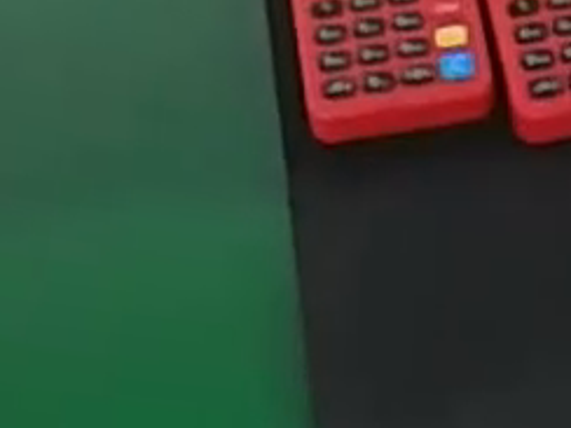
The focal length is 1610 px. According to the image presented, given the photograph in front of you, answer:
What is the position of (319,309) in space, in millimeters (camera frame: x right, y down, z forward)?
(10, 29, 495)

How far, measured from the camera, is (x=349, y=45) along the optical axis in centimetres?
52.6

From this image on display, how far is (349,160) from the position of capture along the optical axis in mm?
514

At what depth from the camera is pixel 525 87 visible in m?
0.509

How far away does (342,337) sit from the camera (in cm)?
48.7

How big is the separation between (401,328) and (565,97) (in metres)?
0.092

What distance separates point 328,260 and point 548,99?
86 millimetres

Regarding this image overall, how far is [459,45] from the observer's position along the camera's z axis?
520 millimetres

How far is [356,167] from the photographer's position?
0.513 metres

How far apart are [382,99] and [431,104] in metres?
0.016

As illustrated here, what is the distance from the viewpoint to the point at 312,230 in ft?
1.677

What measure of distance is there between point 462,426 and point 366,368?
33 mm

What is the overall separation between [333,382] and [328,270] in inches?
1.50

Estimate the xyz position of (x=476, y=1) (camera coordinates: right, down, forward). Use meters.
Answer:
(0.063, -0.070, 0.526)

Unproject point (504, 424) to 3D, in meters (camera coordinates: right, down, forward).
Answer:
(0.065, 0.062, 0.477)

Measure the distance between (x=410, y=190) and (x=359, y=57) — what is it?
5.1 cm

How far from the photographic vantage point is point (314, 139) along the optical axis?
522 millimetres

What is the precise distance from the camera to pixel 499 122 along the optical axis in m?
0.511
